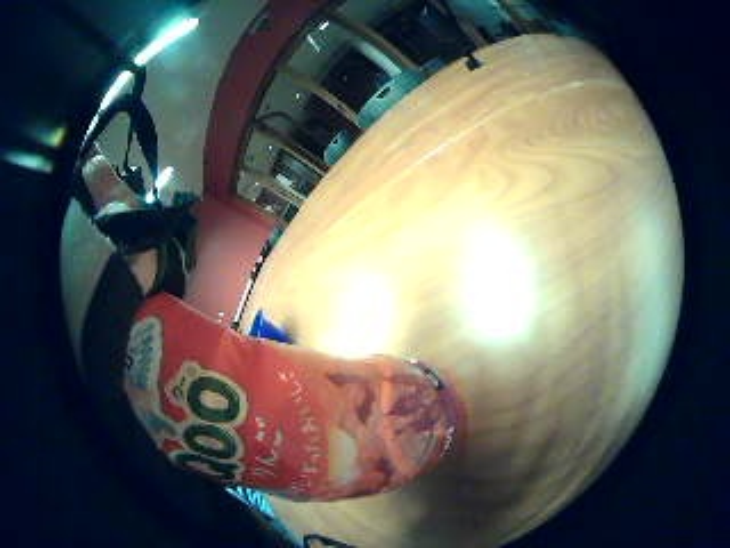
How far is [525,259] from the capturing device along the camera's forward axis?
7.5 centimetres

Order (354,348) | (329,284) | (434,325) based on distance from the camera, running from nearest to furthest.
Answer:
(434,325) → (354,348) → (329,284)

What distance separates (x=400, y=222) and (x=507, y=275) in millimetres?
125

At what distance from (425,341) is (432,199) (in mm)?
134

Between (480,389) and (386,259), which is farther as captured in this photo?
(386,259)

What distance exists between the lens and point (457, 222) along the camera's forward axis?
0.417ft

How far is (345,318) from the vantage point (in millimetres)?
177

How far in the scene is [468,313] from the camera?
0.089 metres

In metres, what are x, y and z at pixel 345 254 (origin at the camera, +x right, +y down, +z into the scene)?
(-0.036, -0.013, 0.245)

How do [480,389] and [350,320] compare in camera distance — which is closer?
[480,389]

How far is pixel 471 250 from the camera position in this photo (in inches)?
4.21

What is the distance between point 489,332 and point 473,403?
3.8cm

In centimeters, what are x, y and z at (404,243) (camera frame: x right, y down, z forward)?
(3.3, -2.0, 16.4)

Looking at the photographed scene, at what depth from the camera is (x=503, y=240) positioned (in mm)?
91

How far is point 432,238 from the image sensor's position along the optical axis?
5.51 inches

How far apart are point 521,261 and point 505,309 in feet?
0.096

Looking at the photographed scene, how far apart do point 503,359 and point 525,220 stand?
0.084m

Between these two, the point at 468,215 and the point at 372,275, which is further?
the point at 372,275

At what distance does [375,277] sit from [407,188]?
12.4 centimetres

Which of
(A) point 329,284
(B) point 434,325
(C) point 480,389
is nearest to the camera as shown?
(C) point 480,389

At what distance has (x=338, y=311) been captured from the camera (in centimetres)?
19.1

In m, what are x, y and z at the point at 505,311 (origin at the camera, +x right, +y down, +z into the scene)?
(0.070, 0.025, 0.073)

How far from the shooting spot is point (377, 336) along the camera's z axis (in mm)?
132
